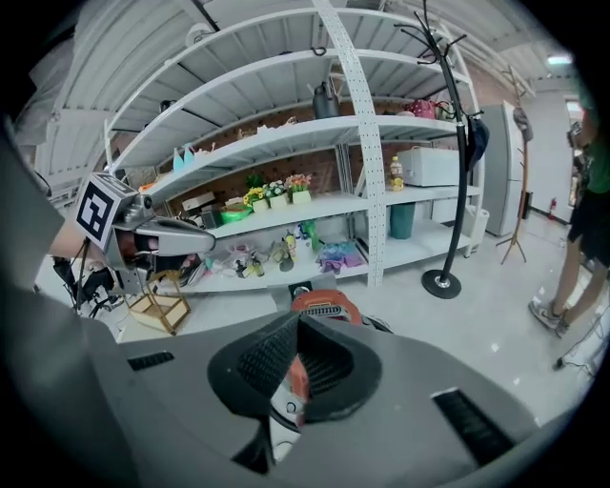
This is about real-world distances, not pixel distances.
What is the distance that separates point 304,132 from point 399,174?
590mm

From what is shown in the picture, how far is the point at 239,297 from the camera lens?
1.107 meters

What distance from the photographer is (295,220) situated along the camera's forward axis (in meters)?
0.761

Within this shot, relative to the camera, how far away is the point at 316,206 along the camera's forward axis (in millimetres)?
790

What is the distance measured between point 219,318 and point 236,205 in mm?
902

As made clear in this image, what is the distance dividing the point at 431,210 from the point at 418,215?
0.549ft

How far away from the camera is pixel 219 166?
0.943 m

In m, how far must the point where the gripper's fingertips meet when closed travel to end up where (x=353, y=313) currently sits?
0.309

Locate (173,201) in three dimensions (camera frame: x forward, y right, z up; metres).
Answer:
(1.317, -1.513, 0.491)

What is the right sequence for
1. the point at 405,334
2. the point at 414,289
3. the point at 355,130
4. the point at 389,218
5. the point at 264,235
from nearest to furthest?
the point at 405,334
the point at 355,130
the point at 414,289
the point at 389,218
the point at 264,235

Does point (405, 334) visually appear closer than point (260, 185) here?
Yes

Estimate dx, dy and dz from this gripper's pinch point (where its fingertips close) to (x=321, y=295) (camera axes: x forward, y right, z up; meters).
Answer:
(0.306, 0.062, -0.103)

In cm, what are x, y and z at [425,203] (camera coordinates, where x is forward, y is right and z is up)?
(125.0, 131.9, 43.2)

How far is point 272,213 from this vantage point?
2.810ft

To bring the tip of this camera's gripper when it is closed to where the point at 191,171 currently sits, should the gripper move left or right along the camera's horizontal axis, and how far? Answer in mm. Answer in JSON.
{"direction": "left", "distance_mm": 622}

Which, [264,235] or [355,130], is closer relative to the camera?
[355,130]

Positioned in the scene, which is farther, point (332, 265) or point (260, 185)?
point (260, 185)

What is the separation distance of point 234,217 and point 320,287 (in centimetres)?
68.4

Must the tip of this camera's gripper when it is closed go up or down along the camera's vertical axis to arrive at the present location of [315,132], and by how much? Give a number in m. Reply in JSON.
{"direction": "up", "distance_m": 0.626}

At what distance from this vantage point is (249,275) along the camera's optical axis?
3.447 ft

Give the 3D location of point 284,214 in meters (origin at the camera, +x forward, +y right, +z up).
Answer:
(0.772, -0.102, 0.156)

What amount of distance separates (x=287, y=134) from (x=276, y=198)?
43.2cm

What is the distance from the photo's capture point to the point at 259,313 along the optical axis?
3.070 feet

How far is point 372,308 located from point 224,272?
1.106 meters

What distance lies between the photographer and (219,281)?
1.050 m

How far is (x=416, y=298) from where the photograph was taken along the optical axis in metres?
0.740

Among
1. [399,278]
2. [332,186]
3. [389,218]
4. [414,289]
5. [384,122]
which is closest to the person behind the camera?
[384,122]
